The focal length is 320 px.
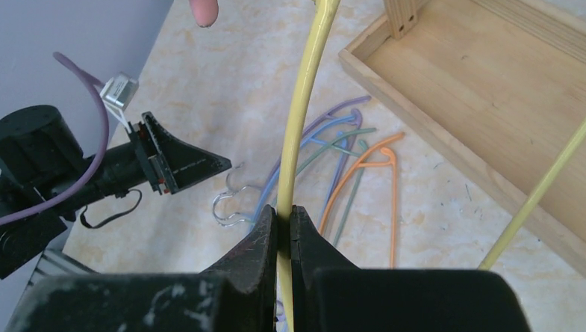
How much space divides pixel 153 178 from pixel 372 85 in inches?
13.46

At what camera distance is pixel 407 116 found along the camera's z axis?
0.472 meters

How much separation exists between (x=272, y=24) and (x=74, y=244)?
63.0 cm

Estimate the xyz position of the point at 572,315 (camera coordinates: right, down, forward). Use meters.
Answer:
(0.329, 0.175, 0.371)

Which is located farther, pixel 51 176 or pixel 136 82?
pixel 136 82

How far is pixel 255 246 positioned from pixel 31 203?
37.0cm

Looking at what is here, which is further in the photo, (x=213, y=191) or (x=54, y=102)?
(x=54, y=102)

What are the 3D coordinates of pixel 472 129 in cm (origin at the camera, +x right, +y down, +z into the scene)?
(26.1, -5.3, 46.3)

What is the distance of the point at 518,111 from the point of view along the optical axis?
448mm

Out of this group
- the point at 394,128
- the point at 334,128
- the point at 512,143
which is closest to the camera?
the point at 512,143

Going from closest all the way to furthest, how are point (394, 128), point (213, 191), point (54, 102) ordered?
point (394, 128) < point (213, 191) < point (54, 102)

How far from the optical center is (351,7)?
60.4cm

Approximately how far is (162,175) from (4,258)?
17.2 cm

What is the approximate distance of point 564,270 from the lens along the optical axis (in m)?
0.385

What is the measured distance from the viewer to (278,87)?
2.017 feet

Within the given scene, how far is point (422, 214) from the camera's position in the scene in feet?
1.511

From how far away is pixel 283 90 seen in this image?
0.609 m

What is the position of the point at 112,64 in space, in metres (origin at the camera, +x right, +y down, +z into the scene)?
(-0.422, -0.236, 0.754)

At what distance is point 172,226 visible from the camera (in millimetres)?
612

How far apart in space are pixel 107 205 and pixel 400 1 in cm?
67.9

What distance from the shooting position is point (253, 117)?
2.020 feet

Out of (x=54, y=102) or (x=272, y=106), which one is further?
(x=54, y=102)

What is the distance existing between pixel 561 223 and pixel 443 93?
0.771ft
